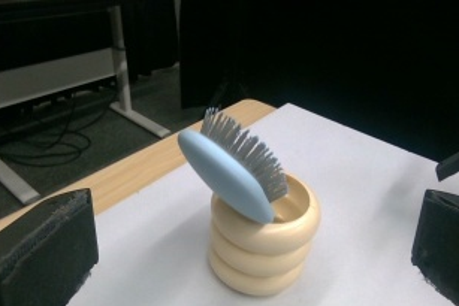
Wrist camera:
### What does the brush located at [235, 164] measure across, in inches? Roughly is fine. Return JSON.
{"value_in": 2}

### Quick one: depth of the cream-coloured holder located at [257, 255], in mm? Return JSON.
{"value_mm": 286}

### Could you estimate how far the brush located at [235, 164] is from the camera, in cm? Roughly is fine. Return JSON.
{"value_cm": 19}

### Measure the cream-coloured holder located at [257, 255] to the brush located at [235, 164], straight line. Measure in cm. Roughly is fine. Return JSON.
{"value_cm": 13}

